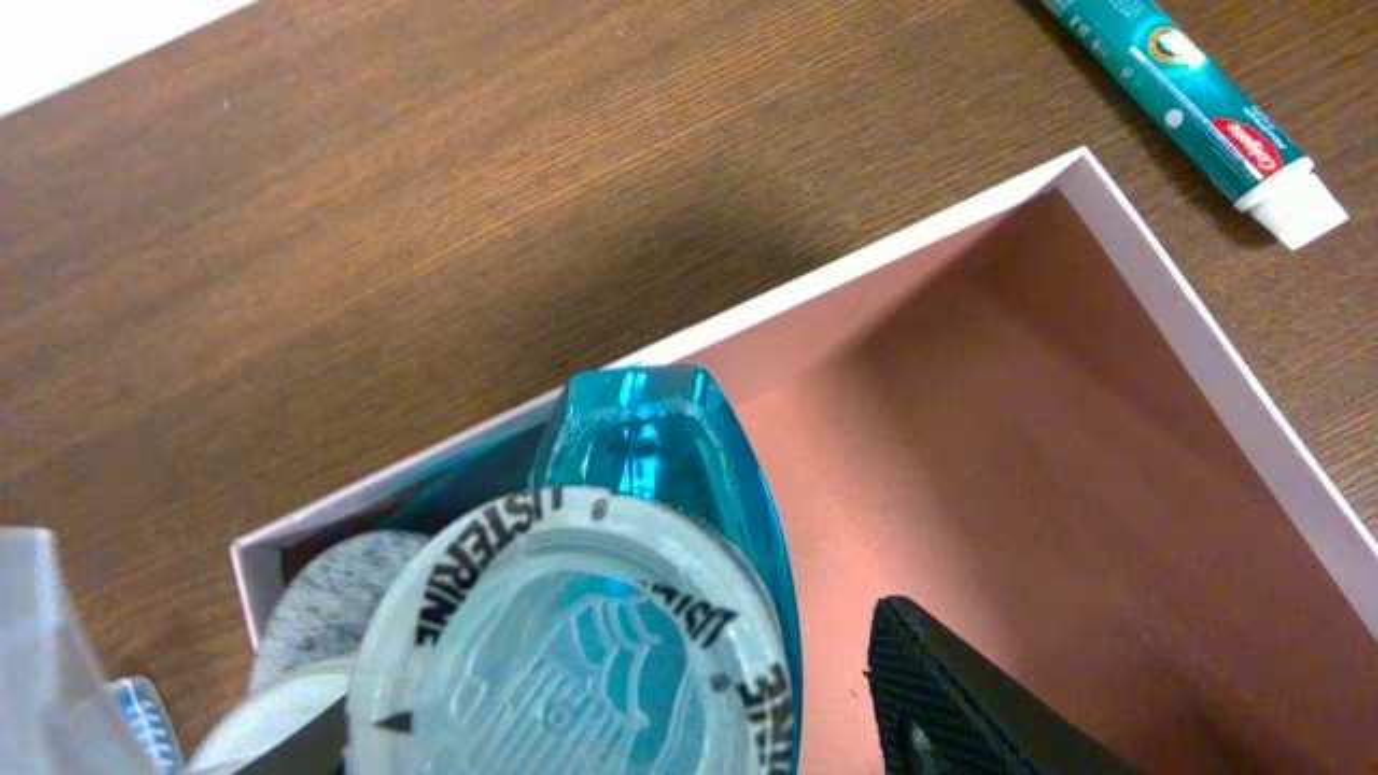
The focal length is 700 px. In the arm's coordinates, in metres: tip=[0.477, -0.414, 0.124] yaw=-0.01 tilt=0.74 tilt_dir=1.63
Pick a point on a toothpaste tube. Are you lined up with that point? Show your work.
Toothpaste tube: pixel (1252, 160)
Where the gripper would land if lowered vertically: (683, 636)
Error right in the image ≈ 0.173 m
Error up in the image ≈ 0.139 m
Image right, in the arm's axes = (cos(yaw), sin(yaw)) = (cos(-0.01), sin(-0.01)) = (1.000, -0.010)
Image up, in the arm's axes = (-sin(yaw), cos(yaw)) = (0.010, 1.000)
Move = error right × image right + error up × image up = 0.173 × (1.000, -0.010) + 0.139 × (0.010, 1.000) = (0.174, 0.137) m
Target = tip + move = (0.477, -0.414) + (0.174, 0.137) = (0.651, -0.277) m
Distance to move = √(0.174² + 0.137²) = 0.221 m
Lined up (within 0.02 m)? 0.221 ≥ 0.02, so no
